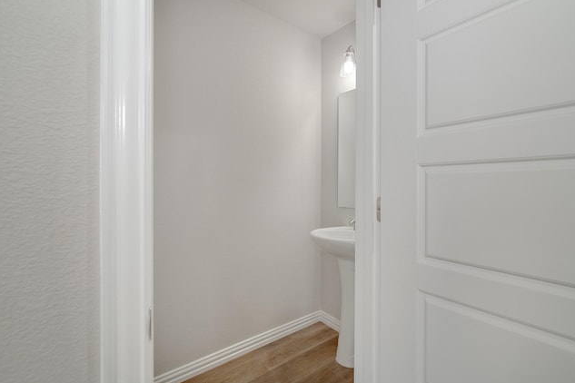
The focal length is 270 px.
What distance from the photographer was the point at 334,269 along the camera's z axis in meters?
2.32

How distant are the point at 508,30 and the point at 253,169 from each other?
1563 mm

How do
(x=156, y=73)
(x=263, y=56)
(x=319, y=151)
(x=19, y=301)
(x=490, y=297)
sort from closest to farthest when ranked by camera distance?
(x=19, y=301) < (x=490, y=297) < (x=156, y=73) < (x=263, y=56) < (x=319, y=151)

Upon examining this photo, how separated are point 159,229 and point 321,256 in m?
1.42

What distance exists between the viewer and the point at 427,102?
93cm

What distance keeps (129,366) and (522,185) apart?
99 centimetres

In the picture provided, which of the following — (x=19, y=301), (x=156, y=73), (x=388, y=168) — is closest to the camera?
(x=19, y=301)

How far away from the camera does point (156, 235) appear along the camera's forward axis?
1.59 m

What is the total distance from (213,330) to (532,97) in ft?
6.49

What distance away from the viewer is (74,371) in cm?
42

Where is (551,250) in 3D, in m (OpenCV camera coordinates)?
(0.66, 0.15, 0.68)

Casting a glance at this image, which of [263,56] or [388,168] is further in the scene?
[263,56]

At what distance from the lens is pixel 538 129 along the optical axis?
700 millimetres

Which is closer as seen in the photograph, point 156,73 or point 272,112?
point 156,73

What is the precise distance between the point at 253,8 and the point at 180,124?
3.48ft

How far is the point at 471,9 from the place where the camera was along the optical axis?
82cm

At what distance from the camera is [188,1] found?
168cm

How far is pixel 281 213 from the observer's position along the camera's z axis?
2192mm

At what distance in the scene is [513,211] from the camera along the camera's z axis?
0.75 m

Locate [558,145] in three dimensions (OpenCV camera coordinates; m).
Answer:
(0.67, -0.11, 0.67)

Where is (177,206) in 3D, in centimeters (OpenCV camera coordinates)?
(-68, 9, 167)

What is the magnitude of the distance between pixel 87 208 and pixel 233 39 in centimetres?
182

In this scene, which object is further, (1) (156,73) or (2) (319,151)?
(2) (319,151)
